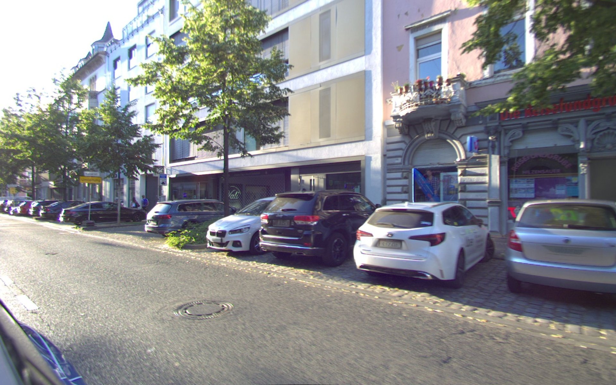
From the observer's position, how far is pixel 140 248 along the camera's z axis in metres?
10.6

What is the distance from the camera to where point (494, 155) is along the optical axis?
10.5 m

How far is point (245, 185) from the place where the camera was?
2394 cm

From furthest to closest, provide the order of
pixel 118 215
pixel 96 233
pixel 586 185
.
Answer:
pixel 118 215 > pixel 96 233 > pixel 586 185

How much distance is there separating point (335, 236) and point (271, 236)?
4.76 ft

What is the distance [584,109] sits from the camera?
29.7 ft

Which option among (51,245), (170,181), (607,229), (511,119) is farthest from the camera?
(170,181)

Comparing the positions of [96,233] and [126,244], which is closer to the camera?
[126,244]

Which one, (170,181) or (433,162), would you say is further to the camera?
(170,181)

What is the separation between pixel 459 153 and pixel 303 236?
7.43 metres

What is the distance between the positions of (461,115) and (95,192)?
3953cm

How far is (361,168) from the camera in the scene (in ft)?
45.1

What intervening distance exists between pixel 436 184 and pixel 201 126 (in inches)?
354

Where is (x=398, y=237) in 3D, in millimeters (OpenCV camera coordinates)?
(1555, 721, 5195)

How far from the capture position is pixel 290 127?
53.1 feet

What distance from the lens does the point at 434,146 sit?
39.4 feet

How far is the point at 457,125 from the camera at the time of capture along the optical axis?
36.9 feet

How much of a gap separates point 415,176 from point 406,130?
71.4 inches

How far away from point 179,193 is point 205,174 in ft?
108

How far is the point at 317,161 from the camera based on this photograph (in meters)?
15.1

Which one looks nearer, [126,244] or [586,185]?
[586,185]

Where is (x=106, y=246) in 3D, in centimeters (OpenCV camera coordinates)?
(-674, 183, 1099)

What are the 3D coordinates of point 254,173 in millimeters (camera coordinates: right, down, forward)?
(-2905, -1060, 19205)
